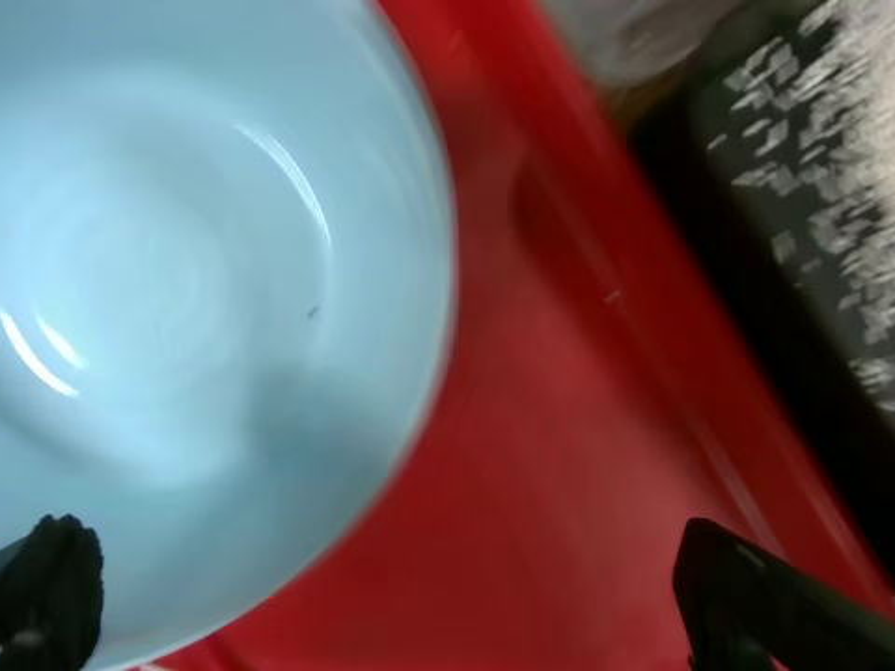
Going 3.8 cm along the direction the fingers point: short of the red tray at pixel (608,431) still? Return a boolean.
True
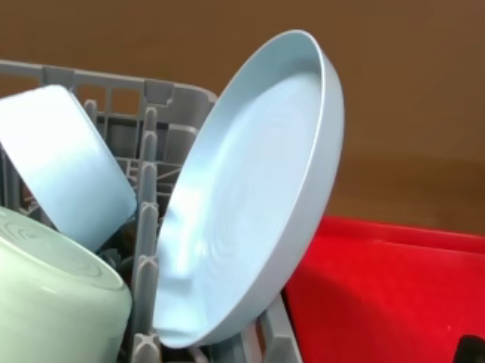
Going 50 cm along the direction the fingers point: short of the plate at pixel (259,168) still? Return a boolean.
False
